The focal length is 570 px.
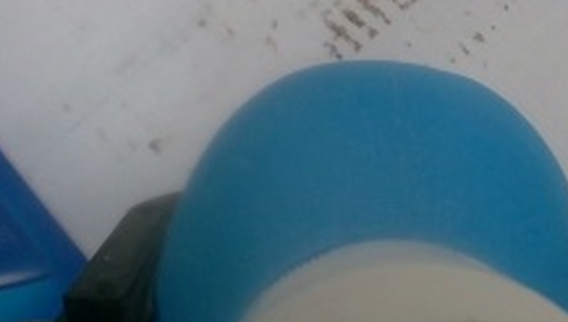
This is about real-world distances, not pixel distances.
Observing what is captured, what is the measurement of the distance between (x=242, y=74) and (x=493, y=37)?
5.68 inches

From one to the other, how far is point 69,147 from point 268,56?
5.08 inches

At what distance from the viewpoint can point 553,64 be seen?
322 millimetres

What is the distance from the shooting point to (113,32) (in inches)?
13.29

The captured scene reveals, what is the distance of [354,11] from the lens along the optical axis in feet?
1.080

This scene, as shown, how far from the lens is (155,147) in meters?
0.334

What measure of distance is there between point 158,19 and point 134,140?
7.1 cm

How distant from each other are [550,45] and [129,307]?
31.3 centimetres

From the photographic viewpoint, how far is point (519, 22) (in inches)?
12.74

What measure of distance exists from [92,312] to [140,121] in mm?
272

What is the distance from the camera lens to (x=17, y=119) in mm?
340

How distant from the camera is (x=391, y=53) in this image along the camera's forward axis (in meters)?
0.327

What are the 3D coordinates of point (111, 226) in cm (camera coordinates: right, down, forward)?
(-10.2, 3.9, 33.4)

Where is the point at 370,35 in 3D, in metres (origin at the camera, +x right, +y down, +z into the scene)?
(0.049, -0.071, 0.328)

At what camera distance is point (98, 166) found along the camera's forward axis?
1.102 ft

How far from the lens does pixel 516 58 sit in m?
0.323

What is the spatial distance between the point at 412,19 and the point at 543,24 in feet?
0.241

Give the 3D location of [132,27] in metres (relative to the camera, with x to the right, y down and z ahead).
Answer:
(-0.088, -0.077, 0.337)
